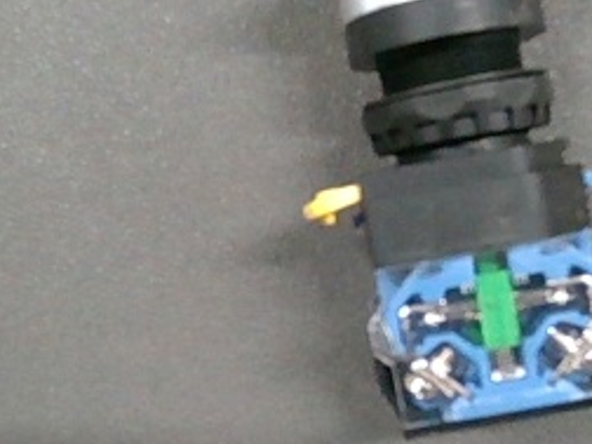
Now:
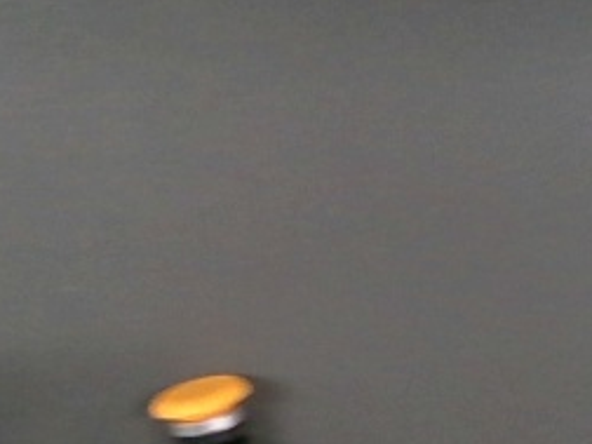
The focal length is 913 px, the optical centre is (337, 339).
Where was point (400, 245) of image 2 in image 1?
out of view
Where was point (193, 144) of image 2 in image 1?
out of view
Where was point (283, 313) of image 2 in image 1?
out of view
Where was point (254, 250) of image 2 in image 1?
out of view
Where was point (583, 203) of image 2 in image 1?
out of view
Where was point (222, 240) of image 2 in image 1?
out of view
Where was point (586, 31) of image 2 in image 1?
out of view
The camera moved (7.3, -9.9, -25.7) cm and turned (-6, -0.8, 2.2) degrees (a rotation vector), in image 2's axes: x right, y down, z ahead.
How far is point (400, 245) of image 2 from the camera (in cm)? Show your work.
Match in image 1: out of view, so can't triangulate
Depth by eye ≈ 38.4 cm
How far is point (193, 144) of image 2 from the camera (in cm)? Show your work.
Match in image 1: out of view, so can't triangulate
Depth by eye ≈ 37.9 cm
